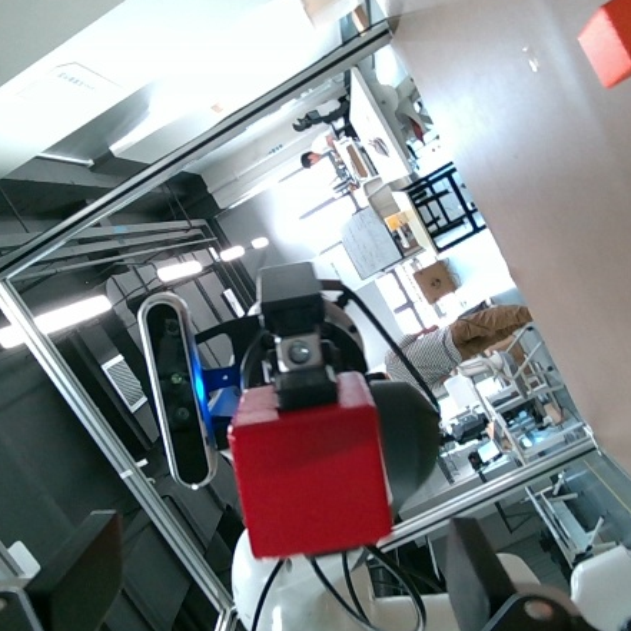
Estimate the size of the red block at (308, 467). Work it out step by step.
Real size ≈ 5.3 cm
Endpoints: (237, 479), (381, 455)
Size in pixels = √((381 - 237)² + (479 - 455)²) = 146 px
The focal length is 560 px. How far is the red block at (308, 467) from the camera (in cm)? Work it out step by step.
Distance from the camera = focal length · real size / size in pixels = 560 · 5.3 / 146 = 20.3 cm
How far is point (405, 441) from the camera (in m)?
0.296
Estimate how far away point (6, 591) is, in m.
0.110
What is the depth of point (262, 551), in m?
0.207
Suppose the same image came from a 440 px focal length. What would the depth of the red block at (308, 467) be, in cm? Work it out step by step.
Distance from the camera = focal length · real size / size in pixels = 440 · 5.3 / 146 = 16.0 cm
